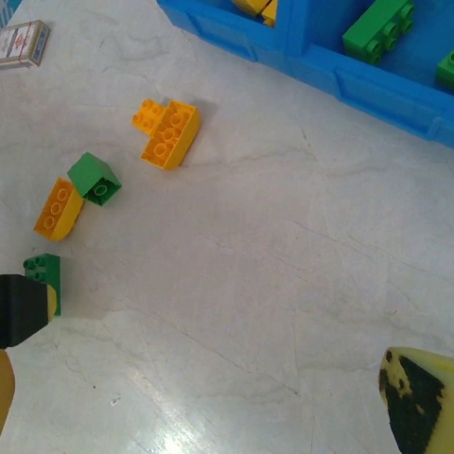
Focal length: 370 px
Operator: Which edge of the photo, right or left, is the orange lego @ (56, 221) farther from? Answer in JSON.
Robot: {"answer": "right"}
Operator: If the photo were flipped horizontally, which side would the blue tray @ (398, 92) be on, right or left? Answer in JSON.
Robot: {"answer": "left"}
